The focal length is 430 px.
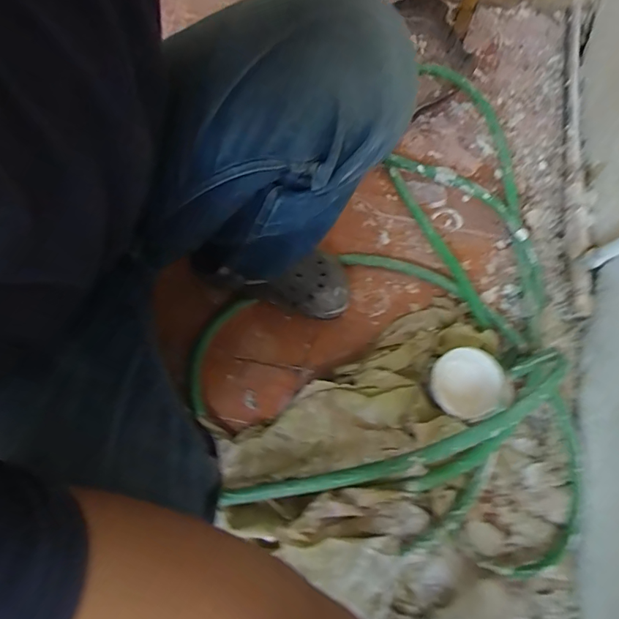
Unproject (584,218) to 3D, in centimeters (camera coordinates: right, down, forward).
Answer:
(45.9, -15.2, 71.8)

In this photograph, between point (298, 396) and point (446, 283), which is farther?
point (446, 283)

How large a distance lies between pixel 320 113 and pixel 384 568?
53.7 cm

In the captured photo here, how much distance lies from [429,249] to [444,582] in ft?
1.692

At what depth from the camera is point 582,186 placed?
73.6 cm

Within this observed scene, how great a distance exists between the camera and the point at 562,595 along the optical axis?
0.607 meters

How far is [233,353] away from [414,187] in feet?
1.469

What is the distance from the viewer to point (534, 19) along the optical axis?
899 mm

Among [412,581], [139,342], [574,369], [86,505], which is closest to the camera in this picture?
[86,505]

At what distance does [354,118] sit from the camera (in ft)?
1.000

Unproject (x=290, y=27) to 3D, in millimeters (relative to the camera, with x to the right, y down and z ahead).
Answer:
(-13, -192, 292)

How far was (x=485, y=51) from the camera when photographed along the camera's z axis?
0.881 m

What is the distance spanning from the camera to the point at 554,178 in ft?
2.617

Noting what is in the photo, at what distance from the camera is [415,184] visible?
0.798 meters

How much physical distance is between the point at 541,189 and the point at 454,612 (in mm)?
707

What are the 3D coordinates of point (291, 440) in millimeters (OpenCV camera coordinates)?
(-26, 194, 634)

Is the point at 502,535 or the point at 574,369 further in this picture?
the point at 574,369

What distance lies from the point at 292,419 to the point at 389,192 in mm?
440

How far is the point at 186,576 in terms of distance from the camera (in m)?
0.222

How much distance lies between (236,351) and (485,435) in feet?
1.264

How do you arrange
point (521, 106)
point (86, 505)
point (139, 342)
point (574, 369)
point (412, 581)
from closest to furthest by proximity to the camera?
point (86, 505), point (139, 342), point (412, 581), point (574, 369), point (521, 106)

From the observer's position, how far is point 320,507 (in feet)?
1.835

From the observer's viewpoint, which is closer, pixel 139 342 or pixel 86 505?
pixel 86 505
